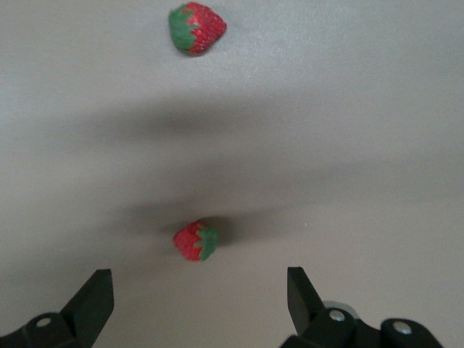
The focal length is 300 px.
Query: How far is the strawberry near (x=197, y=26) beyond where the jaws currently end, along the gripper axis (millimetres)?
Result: 50
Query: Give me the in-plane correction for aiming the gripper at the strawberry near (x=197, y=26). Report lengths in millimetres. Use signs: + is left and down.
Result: 4, -147
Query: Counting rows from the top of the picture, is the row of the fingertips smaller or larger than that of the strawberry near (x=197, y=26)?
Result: larger
